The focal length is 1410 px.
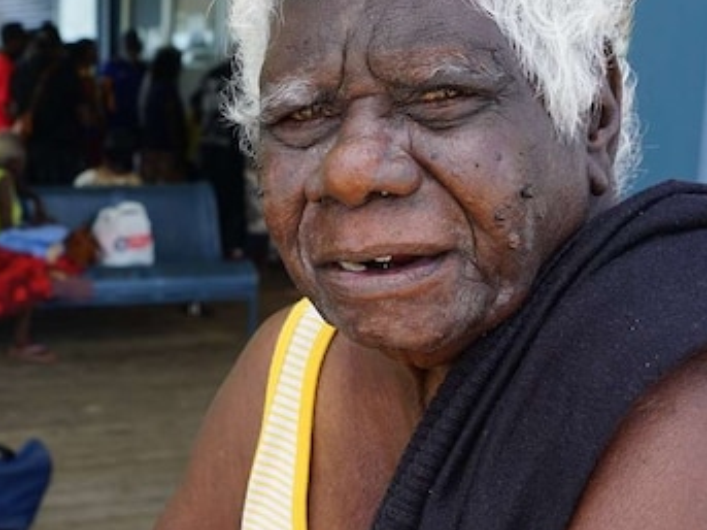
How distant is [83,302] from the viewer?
7450mm

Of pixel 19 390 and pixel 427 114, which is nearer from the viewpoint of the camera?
pixel 427 114

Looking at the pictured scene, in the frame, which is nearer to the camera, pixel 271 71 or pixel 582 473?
pixel 582 473

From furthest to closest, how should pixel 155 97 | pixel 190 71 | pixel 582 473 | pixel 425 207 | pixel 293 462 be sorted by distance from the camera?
pixel 190 71
pixel 155 97
pixel 293 462
pixel 425 207
pixel 582 473

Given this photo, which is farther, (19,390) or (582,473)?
(19,390)

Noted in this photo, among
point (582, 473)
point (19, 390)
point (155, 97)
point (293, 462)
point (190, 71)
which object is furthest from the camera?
point (190, 71)

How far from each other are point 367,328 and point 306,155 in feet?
0.45

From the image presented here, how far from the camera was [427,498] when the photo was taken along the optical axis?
3.07 ft

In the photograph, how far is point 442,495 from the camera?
93 cm

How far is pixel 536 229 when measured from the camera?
1004mm

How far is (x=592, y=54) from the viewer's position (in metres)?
1.05

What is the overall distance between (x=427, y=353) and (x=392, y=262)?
0.07 m

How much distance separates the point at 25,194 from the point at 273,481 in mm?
6730

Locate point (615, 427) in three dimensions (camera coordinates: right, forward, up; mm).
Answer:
(152, 843, -96)

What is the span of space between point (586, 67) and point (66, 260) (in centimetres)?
679

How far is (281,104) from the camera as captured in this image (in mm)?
1040

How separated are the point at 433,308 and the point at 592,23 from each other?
0.23 meters

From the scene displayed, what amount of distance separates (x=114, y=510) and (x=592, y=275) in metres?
4.51

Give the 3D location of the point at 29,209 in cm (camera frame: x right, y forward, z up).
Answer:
(-179, 769, 31)

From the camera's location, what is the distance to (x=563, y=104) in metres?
1.02

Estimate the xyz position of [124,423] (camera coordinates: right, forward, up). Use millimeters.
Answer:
(-1067, 6502, -741)

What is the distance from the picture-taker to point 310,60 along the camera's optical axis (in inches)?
40.2

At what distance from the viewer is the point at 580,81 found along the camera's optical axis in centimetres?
103
